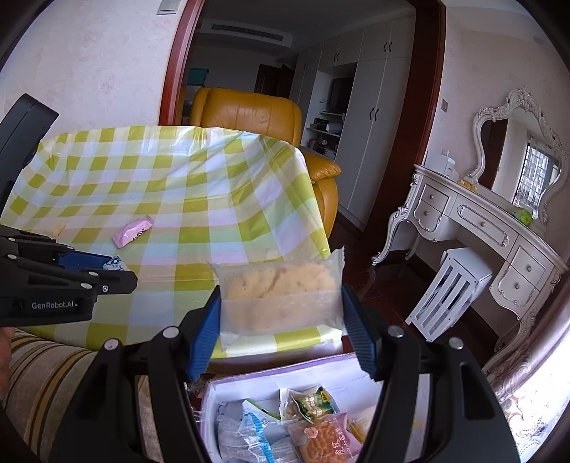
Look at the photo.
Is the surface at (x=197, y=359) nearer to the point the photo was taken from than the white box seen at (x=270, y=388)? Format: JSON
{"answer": true}
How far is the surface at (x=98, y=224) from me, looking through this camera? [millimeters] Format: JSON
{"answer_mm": 325}
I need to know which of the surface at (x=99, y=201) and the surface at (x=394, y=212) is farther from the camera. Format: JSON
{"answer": "surface at (x=394, y=212)"}
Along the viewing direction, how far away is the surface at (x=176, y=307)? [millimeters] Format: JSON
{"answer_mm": 233}
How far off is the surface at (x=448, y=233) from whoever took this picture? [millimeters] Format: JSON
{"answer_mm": 1090}
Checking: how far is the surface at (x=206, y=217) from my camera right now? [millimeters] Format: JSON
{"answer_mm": 425}
